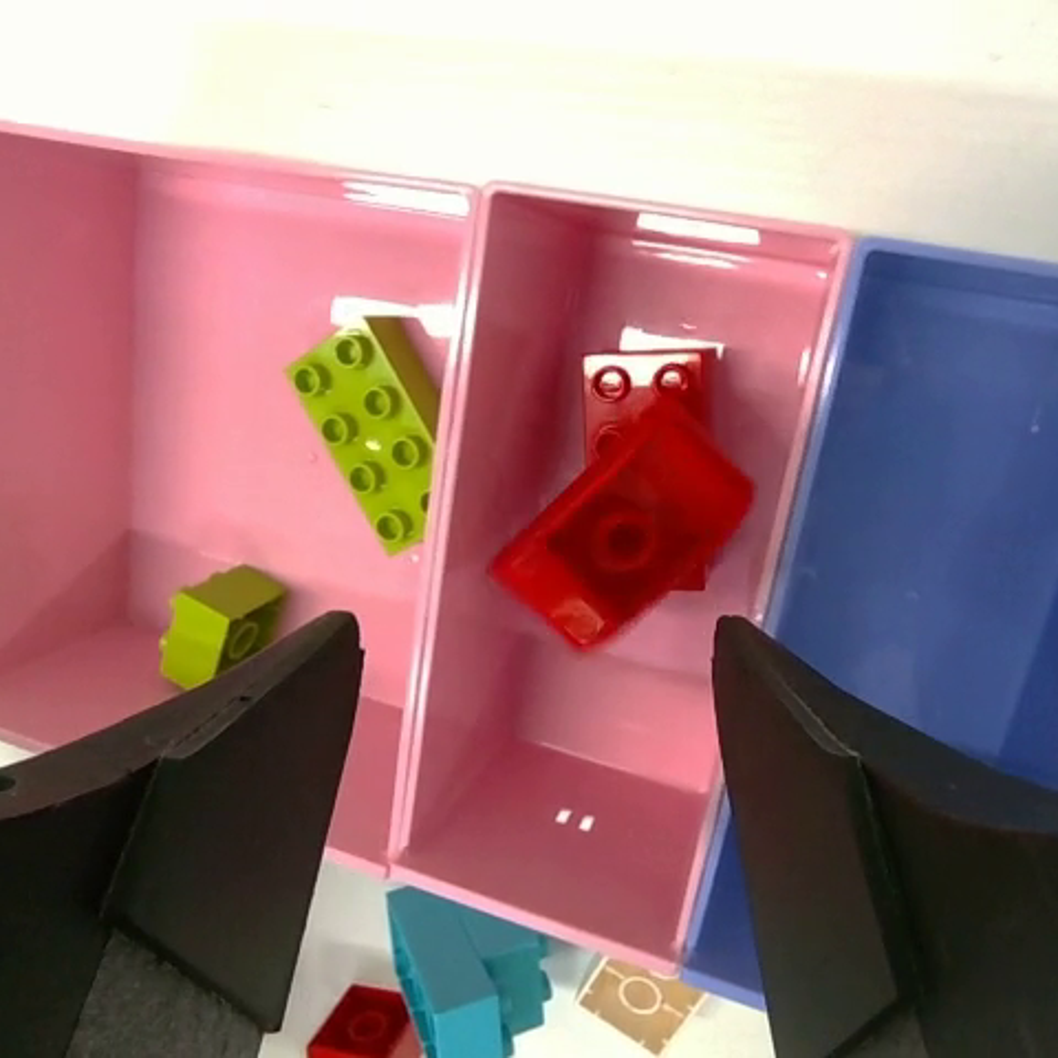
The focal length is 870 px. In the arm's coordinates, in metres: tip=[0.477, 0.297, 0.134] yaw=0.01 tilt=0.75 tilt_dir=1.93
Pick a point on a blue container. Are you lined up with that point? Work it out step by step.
Blue container: pixel (1028, 472)
Going straight down, the gripper lands at: (621, 558)
Gap right in the picture ~ 0.095 m
Gap up in the picture ~ 0.018 m
Picture right, in the arm's axes = (cos(yaw), sin(yaw)) = (cos(0.01), sin(0.01)) = (1.000, 0.010)
Picture up, in the arm's axes = (-sin(yaw), cos(yaw)) = (-0.010, 1.000)
Move = gap right * picture right + gap up * picture up = 0.095 * (1.000, 0.010) + 0.018 * (-0.010, 1.000) = (0.095, 0.019) m
New position = tip + move = (0.477, 0.297) + (0.095, 0.019) = (0.572, 0.316) m
Length of the move = sqrt(0.095**2 + 0.019**2) = 0.097 m
Lined up (within 0.02 m)? 0.097 >= 0.02, so no
